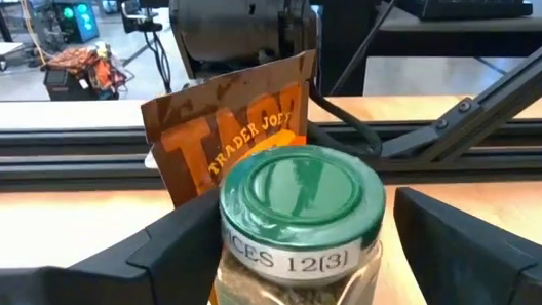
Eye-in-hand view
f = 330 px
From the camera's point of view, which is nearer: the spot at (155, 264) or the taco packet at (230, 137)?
The spot at (155, 264).
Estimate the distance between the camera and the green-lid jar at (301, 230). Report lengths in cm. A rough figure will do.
Around 8 centimeters.
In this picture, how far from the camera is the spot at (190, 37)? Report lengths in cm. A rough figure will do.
Around 20 centimeters.
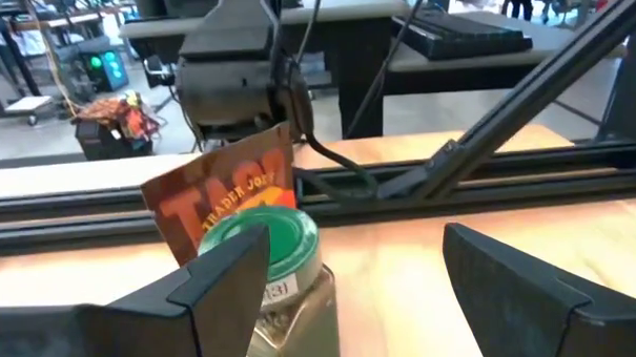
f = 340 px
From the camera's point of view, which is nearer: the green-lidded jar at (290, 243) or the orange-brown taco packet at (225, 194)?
The green-lidded jar.
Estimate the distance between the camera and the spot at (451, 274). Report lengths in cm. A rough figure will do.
Around 10 centimeters.
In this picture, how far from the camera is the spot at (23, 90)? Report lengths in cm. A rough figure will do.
Around 361 centimeters.
